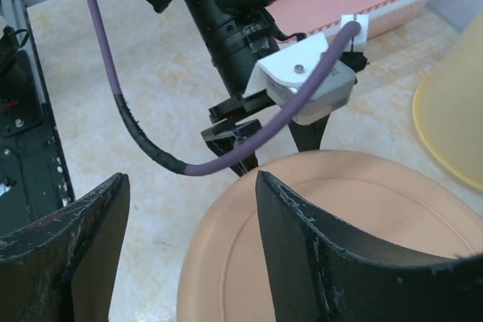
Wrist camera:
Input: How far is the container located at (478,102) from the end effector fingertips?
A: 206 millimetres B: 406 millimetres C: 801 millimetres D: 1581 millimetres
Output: B
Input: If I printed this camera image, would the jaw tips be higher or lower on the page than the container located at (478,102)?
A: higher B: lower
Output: B
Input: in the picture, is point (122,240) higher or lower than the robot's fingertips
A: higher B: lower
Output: B
